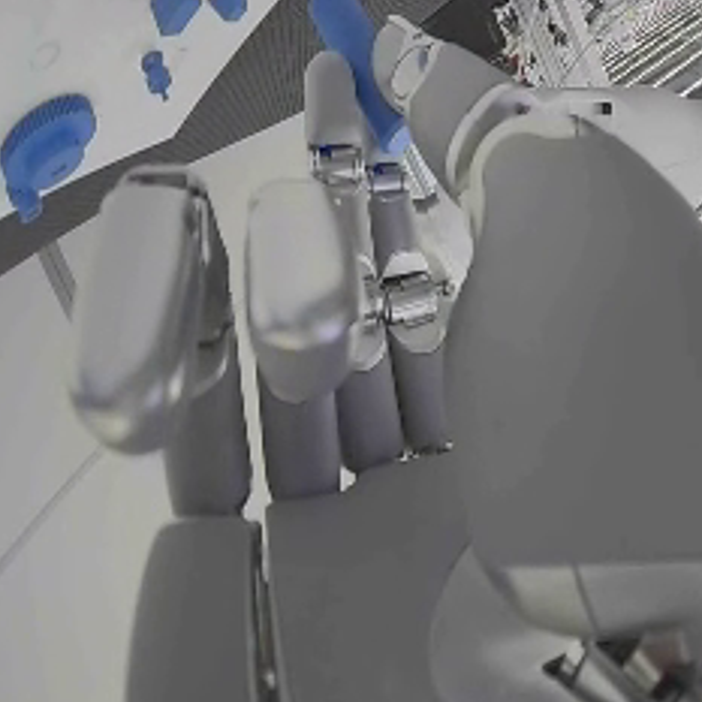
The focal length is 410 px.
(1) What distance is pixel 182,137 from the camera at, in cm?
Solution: 38.9 cm
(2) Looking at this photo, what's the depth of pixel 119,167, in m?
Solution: 0.338 m
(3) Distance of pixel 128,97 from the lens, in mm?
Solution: 238 mm
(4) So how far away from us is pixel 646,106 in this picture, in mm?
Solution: 227 mm
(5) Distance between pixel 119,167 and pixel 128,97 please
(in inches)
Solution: 4.6 in
